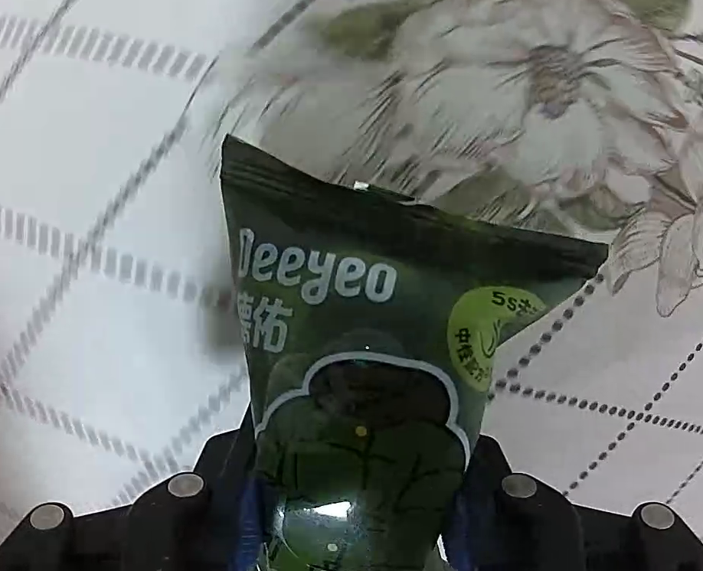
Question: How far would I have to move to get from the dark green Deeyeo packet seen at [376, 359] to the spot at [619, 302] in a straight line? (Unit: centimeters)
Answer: 7.3 cm

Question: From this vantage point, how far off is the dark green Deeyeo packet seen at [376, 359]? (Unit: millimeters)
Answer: 69 mm

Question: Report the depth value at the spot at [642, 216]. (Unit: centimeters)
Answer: 10.0 cm

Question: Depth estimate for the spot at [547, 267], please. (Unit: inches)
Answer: 2.7 in

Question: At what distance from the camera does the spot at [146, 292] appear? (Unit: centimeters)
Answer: 9.8 cm

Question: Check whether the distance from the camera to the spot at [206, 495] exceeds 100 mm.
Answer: Nope

